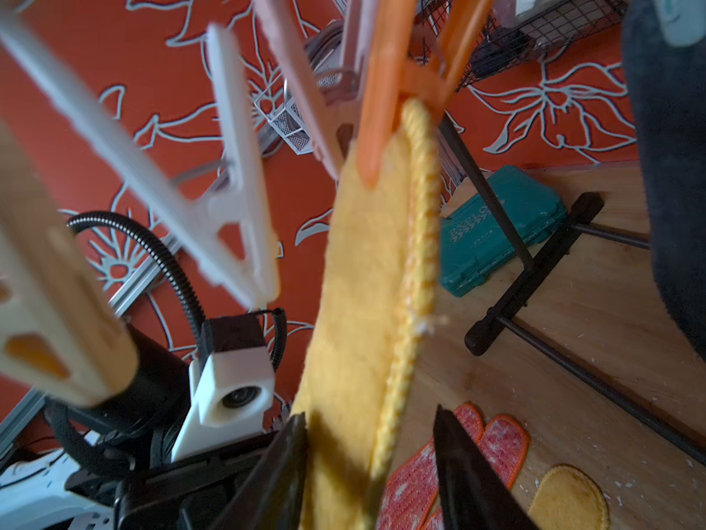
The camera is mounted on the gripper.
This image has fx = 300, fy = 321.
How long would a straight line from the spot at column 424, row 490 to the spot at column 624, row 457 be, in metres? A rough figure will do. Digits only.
0.23

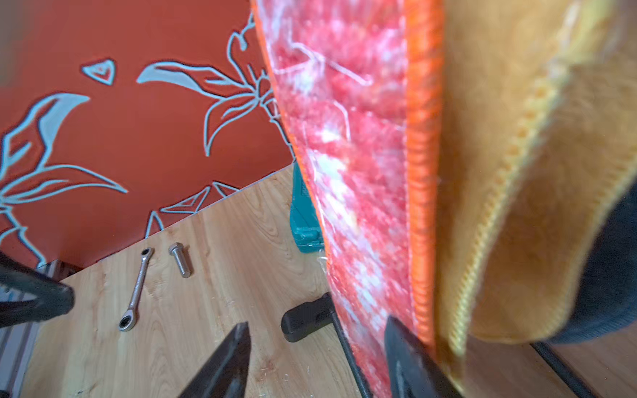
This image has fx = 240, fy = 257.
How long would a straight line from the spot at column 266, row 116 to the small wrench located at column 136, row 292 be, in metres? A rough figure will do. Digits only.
0.39

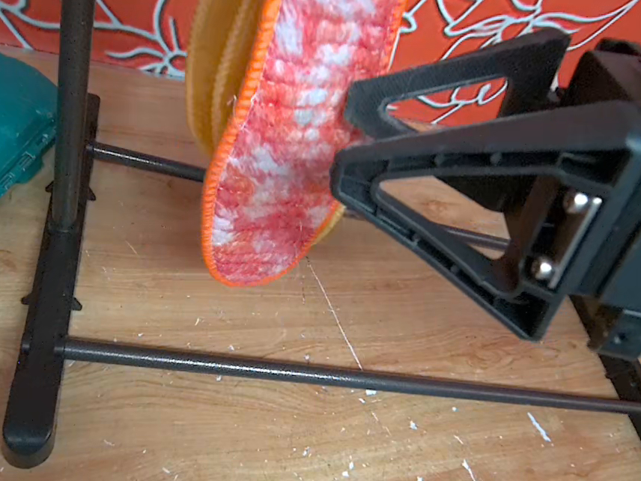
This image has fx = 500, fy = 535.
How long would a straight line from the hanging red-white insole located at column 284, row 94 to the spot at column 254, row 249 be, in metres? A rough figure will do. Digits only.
0.07

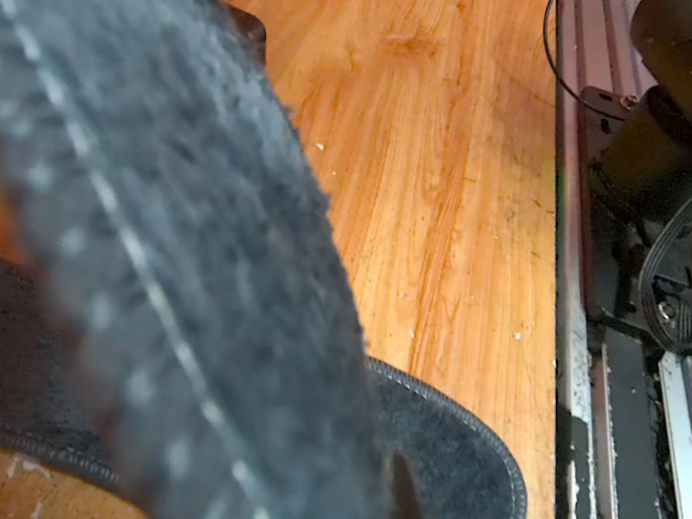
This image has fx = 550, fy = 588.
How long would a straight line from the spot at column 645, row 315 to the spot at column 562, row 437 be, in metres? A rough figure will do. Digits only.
0.08

